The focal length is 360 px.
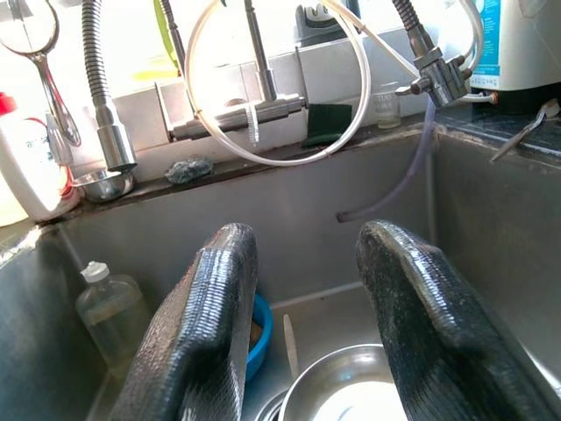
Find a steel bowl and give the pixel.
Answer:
(341,395)

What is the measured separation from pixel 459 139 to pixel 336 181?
0.533ft

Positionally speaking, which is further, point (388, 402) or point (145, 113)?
point (145, 113)

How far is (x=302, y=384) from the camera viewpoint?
0.374 metres

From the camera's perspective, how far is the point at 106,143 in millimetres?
269

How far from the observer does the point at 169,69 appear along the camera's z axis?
0.488 metres

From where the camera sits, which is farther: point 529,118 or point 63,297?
point 63,297

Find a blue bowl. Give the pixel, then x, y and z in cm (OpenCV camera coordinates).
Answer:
(262, 322), at (-2.9, 15.4, 47.2)

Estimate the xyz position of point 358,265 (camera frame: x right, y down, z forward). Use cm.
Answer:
(2.3, 1.7, 10.6)

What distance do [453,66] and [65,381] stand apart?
1.780ft

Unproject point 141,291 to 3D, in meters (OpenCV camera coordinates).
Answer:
(-0.210, 0.122, 0.511)

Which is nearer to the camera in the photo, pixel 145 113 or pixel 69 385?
pixel 69 385

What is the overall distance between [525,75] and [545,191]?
0.167 meters

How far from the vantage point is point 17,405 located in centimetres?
33.4

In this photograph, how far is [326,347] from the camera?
446 mm

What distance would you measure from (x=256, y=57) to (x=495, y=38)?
0.928ft

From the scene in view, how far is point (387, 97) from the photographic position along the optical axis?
48.6cm

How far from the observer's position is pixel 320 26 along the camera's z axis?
0.508m

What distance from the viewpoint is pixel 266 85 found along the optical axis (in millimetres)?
453
